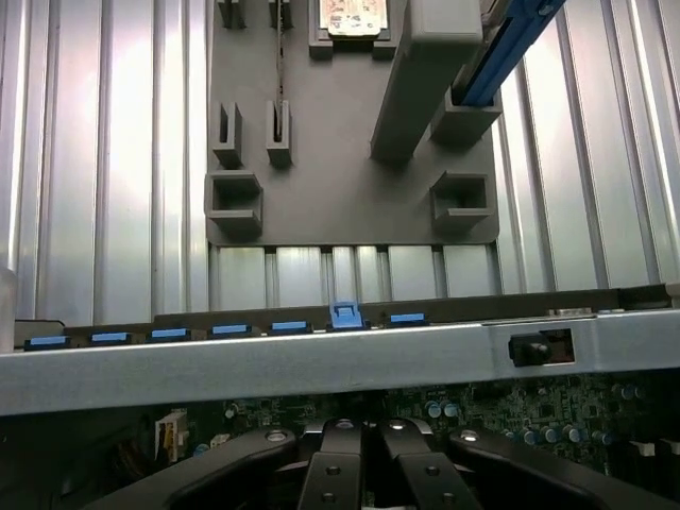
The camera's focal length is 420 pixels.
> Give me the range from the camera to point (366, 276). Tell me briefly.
Roughly 29.7 centimetres from the viewpoint.
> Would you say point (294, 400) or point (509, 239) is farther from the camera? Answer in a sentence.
Point (509, 239) is further.
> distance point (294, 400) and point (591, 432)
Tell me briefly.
Just about 19.0 centimetres.
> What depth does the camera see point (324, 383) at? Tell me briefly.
Somewhere near 12.0 centimetres.
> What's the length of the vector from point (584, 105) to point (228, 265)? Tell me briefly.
Roughly 30.0 centimetres.
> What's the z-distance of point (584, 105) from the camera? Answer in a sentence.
The depth is 32.6 centimetres.
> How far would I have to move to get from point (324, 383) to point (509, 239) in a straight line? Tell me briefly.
approx 23.2 centimetres
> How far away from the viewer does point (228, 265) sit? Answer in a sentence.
Point (228, 265) sits about 29.5 centimetres away.
